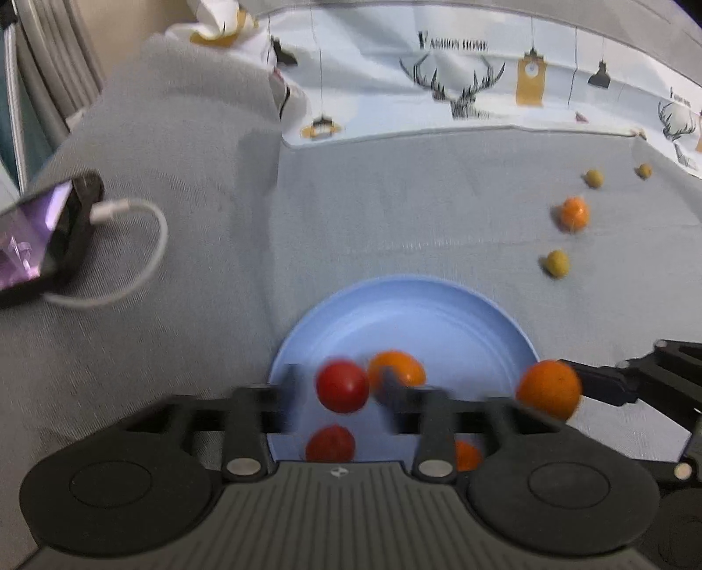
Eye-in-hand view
Q: Need the closer of the spot at (224, 119) and the glossy red tomato at (342, 386) to the camera.
A: The glossy red tomato at (342, 386)
Q: how far away is the glossy red tomato at (342, 386) from the spot at (224, 119)
A: Roughly 25.0 cm
Q: How far is the spot at (430, 142) away from the spot at (148, 248)?
A: Roughly 39.6 cm
